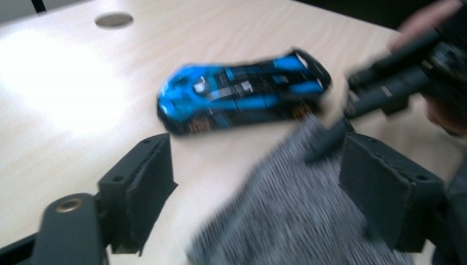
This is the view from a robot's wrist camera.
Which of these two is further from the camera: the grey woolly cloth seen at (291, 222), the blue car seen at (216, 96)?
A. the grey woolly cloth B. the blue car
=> B.
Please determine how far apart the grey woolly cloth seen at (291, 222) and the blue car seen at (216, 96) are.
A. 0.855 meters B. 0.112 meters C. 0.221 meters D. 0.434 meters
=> B.
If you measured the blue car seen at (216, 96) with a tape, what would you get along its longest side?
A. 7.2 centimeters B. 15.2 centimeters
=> B.
